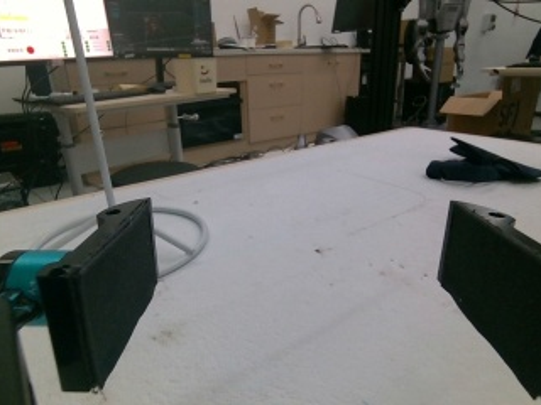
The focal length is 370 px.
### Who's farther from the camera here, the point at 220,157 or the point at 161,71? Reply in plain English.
the point at 220,157

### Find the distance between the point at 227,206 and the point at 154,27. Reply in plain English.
It comes to 5.8 ft.

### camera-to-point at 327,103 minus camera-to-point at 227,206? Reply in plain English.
About 10.3 ft further away.

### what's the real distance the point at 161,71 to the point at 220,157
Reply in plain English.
That's roughly 3.6 ft.

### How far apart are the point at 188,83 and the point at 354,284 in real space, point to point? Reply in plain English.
About 5.1 ft, straight-line.

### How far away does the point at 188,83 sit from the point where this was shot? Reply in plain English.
Estimated at 5.3 ft.

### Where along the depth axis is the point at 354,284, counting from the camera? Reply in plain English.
Roughly 0.8 ft from the viewpoint.

